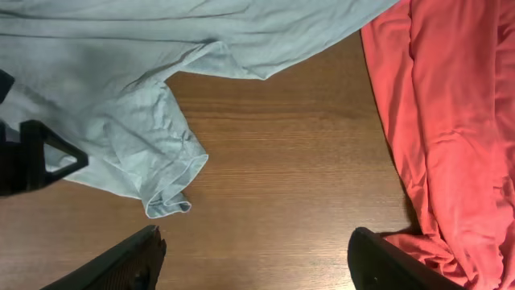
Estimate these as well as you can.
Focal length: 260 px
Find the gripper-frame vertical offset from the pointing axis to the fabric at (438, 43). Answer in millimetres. 49mm up
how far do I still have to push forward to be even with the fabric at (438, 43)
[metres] 0.319m
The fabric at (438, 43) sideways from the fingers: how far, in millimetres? 256mm to the right
